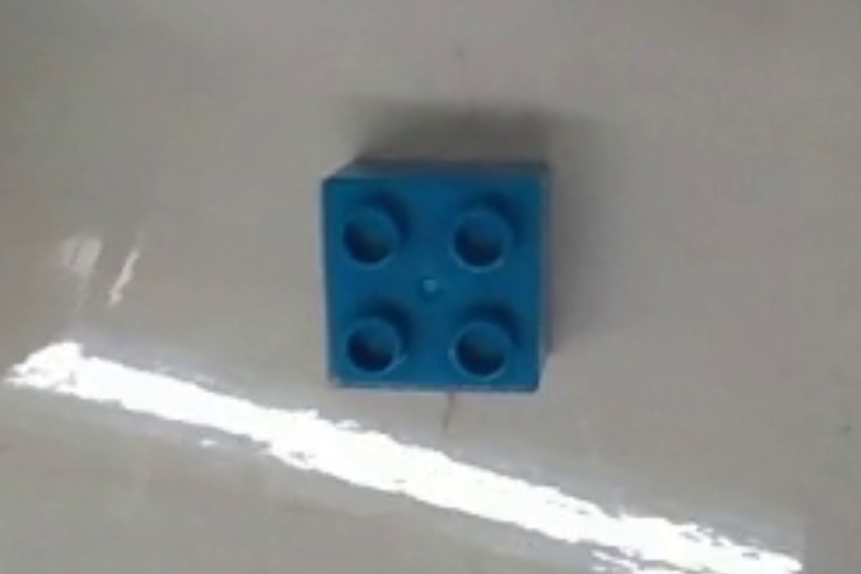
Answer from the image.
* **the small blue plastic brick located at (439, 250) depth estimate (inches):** 7.7
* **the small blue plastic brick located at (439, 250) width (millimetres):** 32
